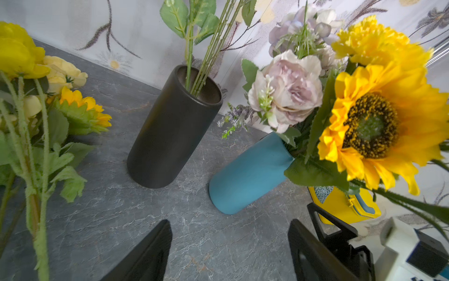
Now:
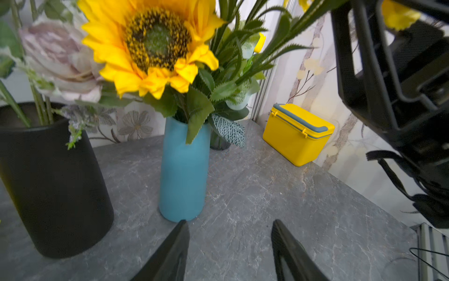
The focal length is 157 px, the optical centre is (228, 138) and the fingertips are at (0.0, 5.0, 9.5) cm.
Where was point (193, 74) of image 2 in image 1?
[390, 184]
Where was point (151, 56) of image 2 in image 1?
[358, 139]
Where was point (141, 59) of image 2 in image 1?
[349, 135]
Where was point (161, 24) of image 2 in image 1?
[383, 118]
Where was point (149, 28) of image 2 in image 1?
[371, 116]
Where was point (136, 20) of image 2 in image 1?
[367, 104]
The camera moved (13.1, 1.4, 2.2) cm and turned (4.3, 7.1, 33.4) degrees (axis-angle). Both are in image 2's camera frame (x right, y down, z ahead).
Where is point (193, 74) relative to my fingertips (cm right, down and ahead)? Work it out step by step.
Match in image 1: (390, 184)
Lens distortion: small
Corrected for the turn = (390, 184) rotated by (-4.3, -7.1, -33.4) degrees = (357, 108)
Parallax in x = 357 − 193 = 164 px
Pixels from centre = 357 − 228 = 129 px
Depth = (focal length × move right − pixels from centre × move ahead) / parallax = (157 × 13.1 − 129 × 2.2) / 164 = (2056.7 − 283.8) / 164 = 1772.9 / 164 = 10.8 cm
Right of the camera ≈ -2.4 cm
Down from the camera ≈ -4.2 cm
From the fingertips = (right, down, depth) − fingertips = (-2.4, -4.2, 10.8) − (0.0, 5.0, 9.5) = (-2.4, -9.2, 1.3) cm
Between the fingers? no
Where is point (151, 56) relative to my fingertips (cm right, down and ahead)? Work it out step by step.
Match in image 1: (358, 139)
Lens distortion: small
Corrected for the turn = (358, 139) rotated by (-4.3, -7.1, -33.4) degrees = (312, 90)
Parallax in x = 312 − 151 = 161 px
Pixels from centre = 312 − 228 = 84 px
Depth = (focal length × move right − pixels from centre × move ahead) / parallax = (157 × 13.1 − 84 × 2.2) / 161 = (2056.7 − 184.8) / 161 = 1871.9 / 161 = 11.6 cm
Right of the camera ≈ -5.7 cm
Down from the camera ≈ -5.8 cm
From the fingertips = (right, down, depth) − fingertips = (-5.7, -5.8, 11.6) − (0.0, 5.0, 9.5) = (-5.7, -10.8, 2.1) cm
Between the fingers? no
